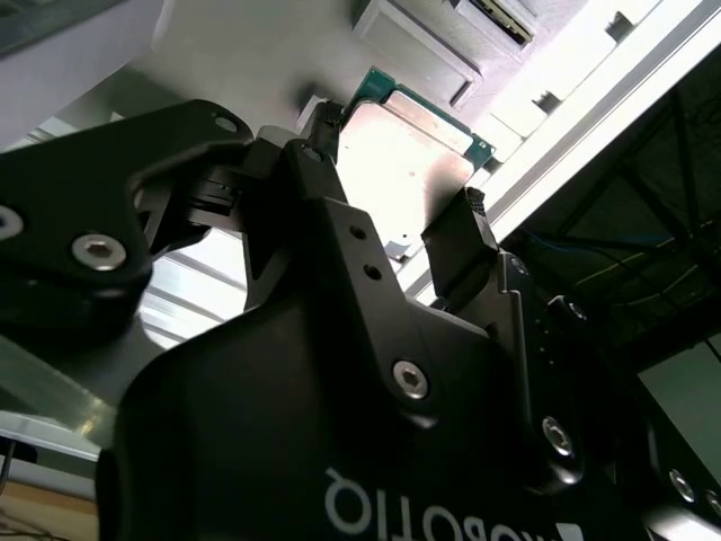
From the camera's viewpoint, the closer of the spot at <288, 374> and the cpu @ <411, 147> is the spot at <288, 374>.
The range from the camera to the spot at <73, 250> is 62 mm.
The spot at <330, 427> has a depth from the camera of 65 mm.
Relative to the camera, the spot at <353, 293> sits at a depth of 77 mm.
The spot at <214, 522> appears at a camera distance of 49 mm.
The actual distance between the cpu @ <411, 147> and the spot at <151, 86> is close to 138 mm.
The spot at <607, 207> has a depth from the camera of 1184 mm.
